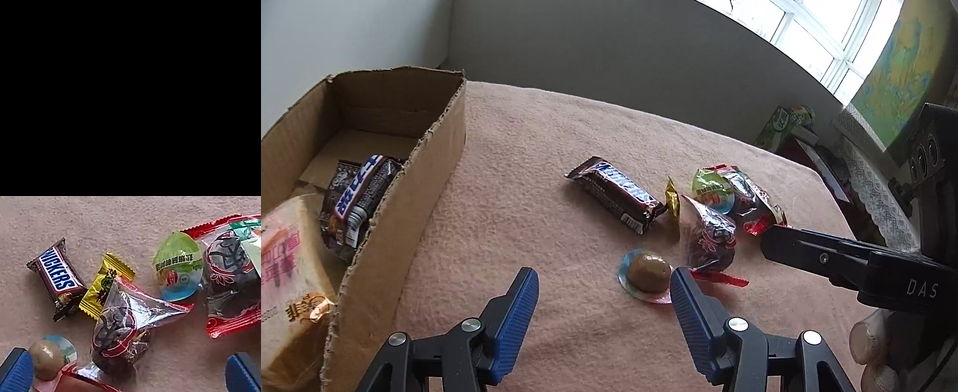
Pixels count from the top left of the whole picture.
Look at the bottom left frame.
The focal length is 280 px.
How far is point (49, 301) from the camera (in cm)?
21.9
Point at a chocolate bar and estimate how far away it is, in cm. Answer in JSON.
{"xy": [58, 280], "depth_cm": 20.3}
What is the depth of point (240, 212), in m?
0.213
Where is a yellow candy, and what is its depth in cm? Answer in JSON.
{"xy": [106, 287], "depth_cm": 19.1}
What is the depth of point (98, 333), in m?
0.159
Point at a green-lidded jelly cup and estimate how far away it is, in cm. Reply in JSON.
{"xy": [178, 269], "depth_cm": 17.8}
